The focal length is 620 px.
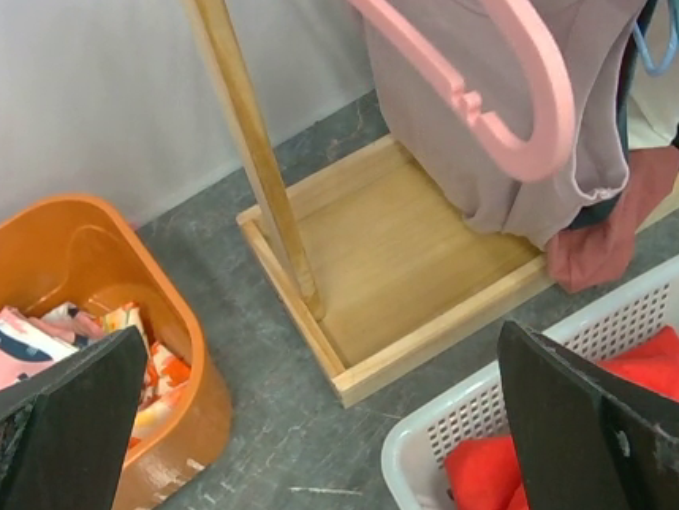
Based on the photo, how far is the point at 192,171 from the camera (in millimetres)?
767

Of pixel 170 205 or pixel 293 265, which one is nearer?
pixel 293 265

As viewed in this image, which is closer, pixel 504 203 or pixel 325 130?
pixel 504 203

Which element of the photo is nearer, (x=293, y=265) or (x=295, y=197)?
(x=293, y=265)

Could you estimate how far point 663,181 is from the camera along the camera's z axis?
24.08 inches

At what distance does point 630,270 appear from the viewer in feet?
2.13

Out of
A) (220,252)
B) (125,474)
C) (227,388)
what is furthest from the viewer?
(220,252)

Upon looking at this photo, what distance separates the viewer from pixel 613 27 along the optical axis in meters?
0.31

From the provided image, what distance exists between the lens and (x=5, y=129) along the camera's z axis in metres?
0.60

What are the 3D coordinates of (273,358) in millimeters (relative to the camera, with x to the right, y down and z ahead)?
(-70, 108, 646)

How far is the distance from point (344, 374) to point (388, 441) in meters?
0.10

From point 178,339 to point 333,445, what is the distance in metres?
0.18

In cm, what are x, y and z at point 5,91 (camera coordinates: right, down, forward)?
(-31.2, -15.3, 57.0)

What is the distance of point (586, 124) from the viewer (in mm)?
388

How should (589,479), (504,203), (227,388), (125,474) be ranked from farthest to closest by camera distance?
(227,388)
(504,203)
(125,474)
(589,479)

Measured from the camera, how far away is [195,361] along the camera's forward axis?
469 mm

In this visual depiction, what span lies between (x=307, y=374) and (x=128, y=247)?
217 mm

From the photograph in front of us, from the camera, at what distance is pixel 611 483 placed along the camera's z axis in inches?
3.59

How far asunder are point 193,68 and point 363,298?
1.012 feet

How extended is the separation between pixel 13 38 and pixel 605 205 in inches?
20.58

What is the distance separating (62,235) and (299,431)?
0.996ft

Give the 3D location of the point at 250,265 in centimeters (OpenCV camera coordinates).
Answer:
(-10.2, 1.2, 71.1)

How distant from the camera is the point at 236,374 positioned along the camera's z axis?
2.108 ft
